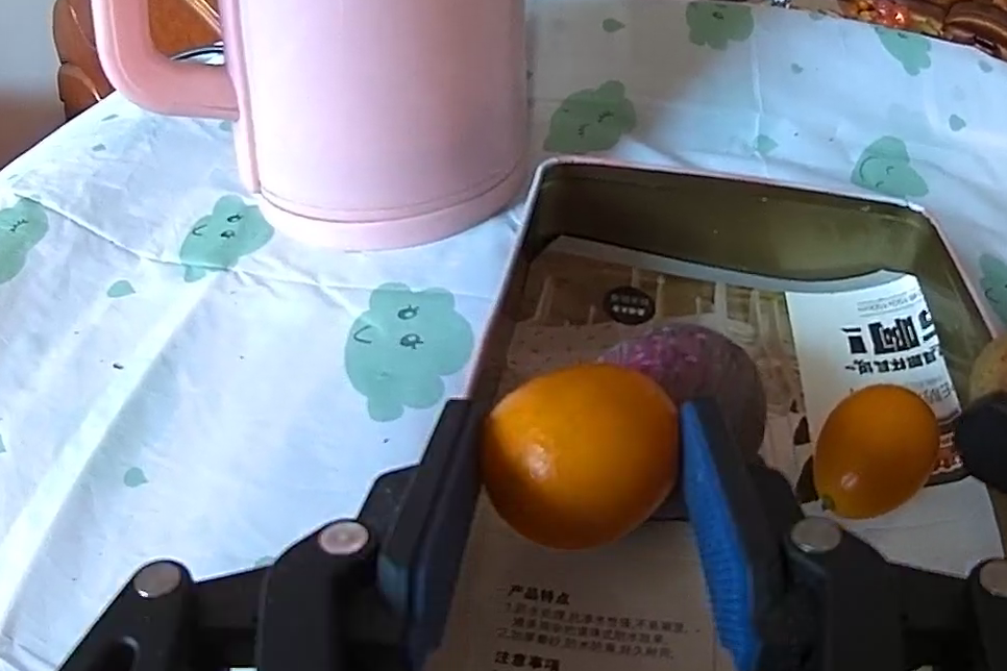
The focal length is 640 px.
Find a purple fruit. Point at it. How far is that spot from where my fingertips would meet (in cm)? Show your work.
Where the fingertips would meet: pixel (579, 421), depth ~ 13.1 cm
Purple fruit: pixel (688, 358), depth ~ 14.9 cm
Ahead = object depth - fingertip depth = 14.9 - 13.1 = 1.8 cm
Right of the fingertips ~ 2.6 cm
Down from the fingertips ~ -1.0 cm
Distance = sqrt(ahead**2 + right**2 + down**2) = sqrt(1.8**2 + 2.6**2 + (-1.0)**2) = 3.3 cm
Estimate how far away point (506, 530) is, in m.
0.156
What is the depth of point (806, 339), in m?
0.223
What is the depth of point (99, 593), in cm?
11.9
